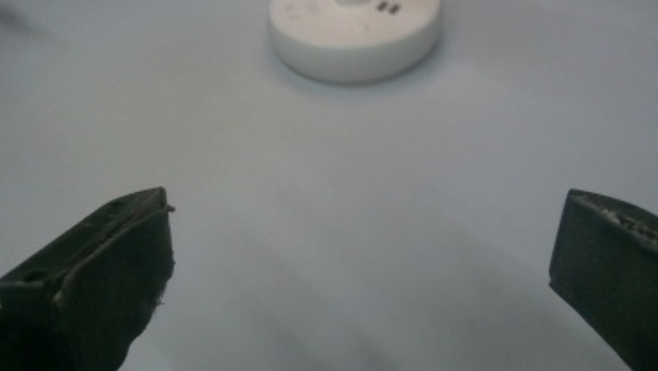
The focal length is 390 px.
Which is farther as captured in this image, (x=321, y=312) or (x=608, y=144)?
(x=608, y=144)

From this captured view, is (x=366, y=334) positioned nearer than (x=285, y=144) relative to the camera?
Yes

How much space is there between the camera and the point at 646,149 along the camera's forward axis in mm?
199

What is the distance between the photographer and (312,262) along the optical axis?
0.566ft

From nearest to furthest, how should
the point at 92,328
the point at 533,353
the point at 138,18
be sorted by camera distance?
1. the point at 92,328
2. the point at 533,353
3. the point at 138,18

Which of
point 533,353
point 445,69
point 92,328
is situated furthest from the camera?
point 445,69

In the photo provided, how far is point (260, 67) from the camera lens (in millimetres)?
268

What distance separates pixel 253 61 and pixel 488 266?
0.662ft

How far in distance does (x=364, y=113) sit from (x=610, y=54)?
0.165 m

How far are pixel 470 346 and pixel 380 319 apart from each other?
0.112ft

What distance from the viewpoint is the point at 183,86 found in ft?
0.853

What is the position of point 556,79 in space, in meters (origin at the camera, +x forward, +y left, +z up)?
(0.238, -0.139, 0.065)

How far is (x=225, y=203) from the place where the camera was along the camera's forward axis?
0.197 metres

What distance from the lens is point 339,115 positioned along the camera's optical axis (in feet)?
0.760

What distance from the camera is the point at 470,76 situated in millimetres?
246

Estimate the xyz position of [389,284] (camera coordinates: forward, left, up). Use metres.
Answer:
(0.164, -0.025, -0.041)

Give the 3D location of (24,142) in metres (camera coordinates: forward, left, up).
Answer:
(0.237, 0.190, 0.027)

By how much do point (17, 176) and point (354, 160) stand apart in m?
0.193

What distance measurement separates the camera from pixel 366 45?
0.226m

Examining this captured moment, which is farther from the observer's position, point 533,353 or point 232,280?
point 232,280

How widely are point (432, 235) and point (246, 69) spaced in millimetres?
172

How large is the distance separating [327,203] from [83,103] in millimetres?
189

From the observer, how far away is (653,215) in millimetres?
75
